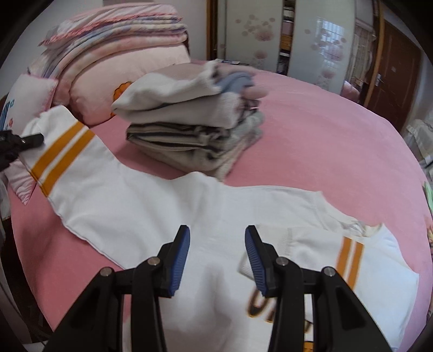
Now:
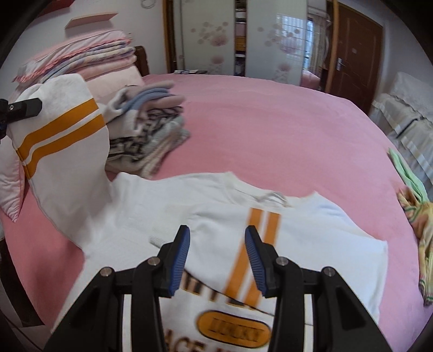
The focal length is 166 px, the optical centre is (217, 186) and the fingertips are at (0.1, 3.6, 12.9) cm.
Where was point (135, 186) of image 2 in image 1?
[215, 193]
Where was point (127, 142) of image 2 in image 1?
[214, 134]
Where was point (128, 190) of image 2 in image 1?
[207, 198]
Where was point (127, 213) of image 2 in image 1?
[207, 231]
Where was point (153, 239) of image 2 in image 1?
[244, 269]
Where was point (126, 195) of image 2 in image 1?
[203, 204]
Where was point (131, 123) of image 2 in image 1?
[230, 110]
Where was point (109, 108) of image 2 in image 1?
[203, 82]
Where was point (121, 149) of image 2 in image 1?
[204, 141]
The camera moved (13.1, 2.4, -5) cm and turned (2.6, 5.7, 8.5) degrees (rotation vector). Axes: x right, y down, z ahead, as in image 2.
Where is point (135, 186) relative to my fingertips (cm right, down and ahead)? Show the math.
Same point in image 1: (215, 193)
Lens distortion: too large to triangulate
Depth ≈ 28.6 cm
Right of the camera ≈ -15.5 cm
Down from the camera ≈ -0.1 cm
From the fingertips = (right, down, depth) − fingertips = (-15.5, -0.1, 28.6) − (0.1, 3.6, 12.9) = (-15.6, -3.7, 15.7) cm
If I closed now, would that point be between the fingertips? no
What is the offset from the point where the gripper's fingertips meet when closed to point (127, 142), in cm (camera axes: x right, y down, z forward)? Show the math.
Same point in image 1: (214, 134)
Lens distortion: too large to triangulate
Depth ≈ 27.0 cm
Right of the camera ≈ -16.7 cm
Down from the camera ≈ -8.2 cm
From the fingertips = (right, down, depth) − fingertips = (-16.7, -8.2, 27.0) − (0.1, 3.6, 12.9) = (-16.8, -11.8, 14.1) cm
If I closed now, would that point be between the fingertips? no
